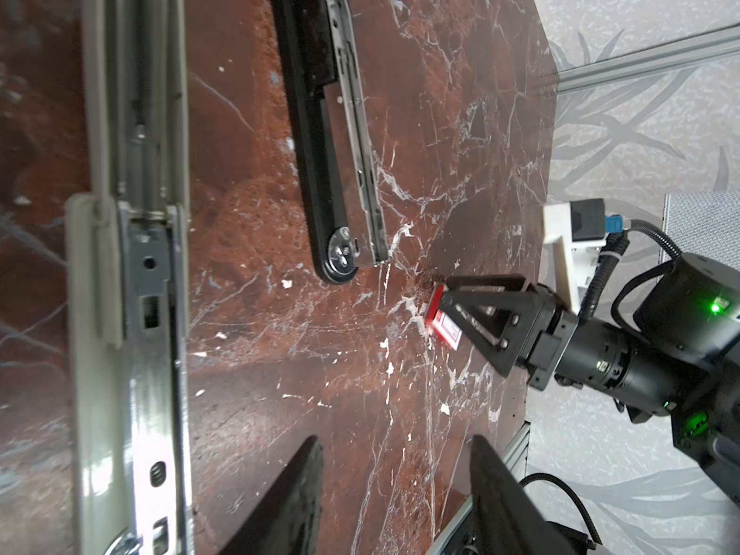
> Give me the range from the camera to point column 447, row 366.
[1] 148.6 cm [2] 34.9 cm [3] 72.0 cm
2
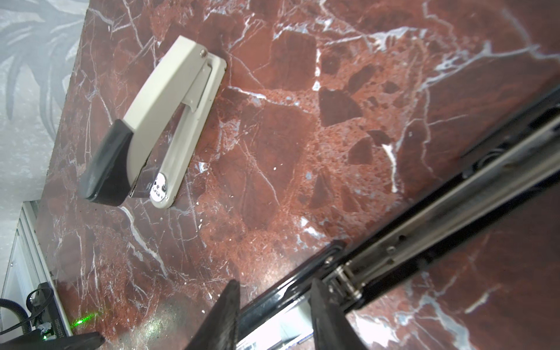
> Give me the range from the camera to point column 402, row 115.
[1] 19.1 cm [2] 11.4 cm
2
